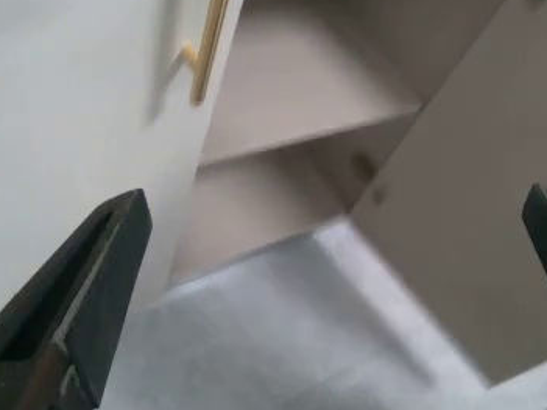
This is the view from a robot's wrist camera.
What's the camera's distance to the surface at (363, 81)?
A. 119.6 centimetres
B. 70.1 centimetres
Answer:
B
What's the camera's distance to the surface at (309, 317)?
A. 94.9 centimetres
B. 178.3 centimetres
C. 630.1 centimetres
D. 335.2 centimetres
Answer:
A
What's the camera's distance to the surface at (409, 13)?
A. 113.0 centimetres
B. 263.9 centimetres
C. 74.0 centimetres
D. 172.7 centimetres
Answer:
C
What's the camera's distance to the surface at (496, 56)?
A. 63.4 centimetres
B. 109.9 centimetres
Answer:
A
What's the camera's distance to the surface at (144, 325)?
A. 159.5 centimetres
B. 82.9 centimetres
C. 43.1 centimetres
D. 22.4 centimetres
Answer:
B
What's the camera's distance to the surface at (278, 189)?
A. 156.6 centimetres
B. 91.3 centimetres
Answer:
B
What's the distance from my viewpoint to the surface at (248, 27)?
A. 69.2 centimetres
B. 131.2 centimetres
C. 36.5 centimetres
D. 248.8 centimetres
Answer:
A
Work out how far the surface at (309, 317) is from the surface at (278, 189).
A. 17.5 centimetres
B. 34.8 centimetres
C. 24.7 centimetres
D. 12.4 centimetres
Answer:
C
